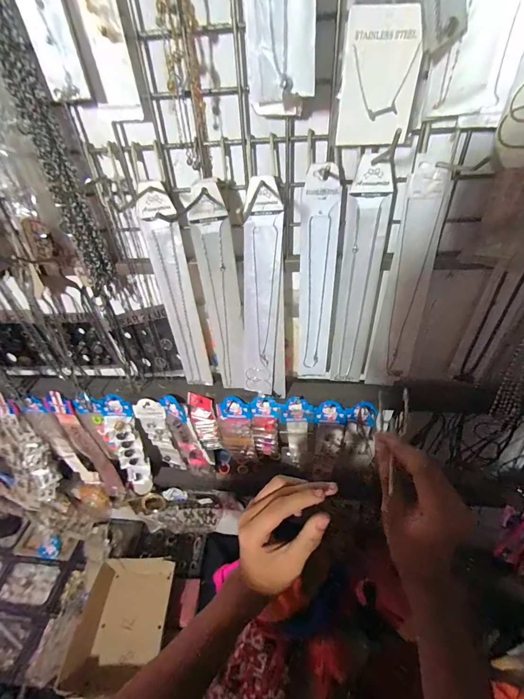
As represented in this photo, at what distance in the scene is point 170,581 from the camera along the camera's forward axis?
83.6cm

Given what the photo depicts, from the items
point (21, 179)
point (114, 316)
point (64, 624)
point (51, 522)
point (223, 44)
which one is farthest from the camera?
point (51, 522)

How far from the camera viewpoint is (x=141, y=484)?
0.681 meters

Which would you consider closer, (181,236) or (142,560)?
(181,236)

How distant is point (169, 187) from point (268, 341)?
0.676ft

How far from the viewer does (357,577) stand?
697mm

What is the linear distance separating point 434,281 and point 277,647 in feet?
2.323

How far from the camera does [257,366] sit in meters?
0.453

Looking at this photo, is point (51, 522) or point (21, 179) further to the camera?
point (51, 522)

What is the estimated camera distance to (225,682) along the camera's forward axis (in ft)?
2.125

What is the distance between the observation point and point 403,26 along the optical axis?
245mm

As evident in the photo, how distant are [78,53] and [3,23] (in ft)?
0.176

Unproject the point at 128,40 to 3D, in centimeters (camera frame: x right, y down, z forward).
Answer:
(-10.8, -25.1, 27.0)

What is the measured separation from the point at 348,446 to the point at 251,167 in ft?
1.373

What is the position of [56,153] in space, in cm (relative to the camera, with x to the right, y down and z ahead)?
(-19.5, -18.6, 31.7)

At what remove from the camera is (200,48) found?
27.7cm

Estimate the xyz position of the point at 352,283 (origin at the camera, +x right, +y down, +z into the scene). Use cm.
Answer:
(10.2, -7.5, 37.8)

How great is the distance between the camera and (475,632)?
64.2 cm

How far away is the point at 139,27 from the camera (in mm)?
272

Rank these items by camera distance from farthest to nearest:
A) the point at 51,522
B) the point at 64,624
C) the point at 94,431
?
1. the point at 51,522
2. the point at 64,624
3. the point at 94,431

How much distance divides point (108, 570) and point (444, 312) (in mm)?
934

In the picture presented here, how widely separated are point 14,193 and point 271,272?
277mm
